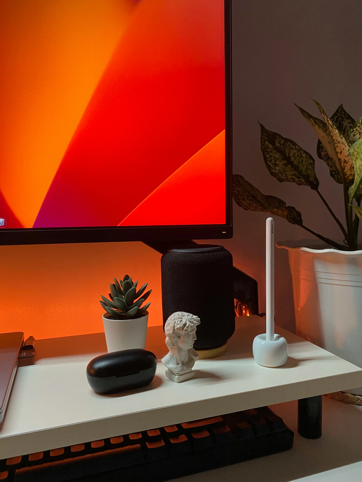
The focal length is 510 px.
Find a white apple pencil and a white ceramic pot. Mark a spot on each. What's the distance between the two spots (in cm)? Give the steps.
White apple pencil: at (269, 340), depth ~ 60.7 cm
White ceramic pot: at (125, 333), depth ~ 62.3 cm
Offset across the image ~ 17.5 cm
Depth offset = 62.3 - 60.7 = 1.6 cm
Straight-line distance = sqrt(offset across the image**2 + depth offset**2) = sqrt(17.5**2 + 1.6**2) = 17.6 cm
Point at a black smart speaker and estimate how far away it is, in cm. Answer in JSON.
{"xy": [200, 290], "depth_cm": 62.6}
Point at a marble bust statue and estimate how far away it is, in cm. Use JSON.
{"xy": [180, 346], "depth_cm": 56.9}
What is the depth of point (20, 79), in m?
0.640
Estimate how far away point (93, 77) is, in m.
0.666
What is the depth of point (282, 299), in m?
0.929
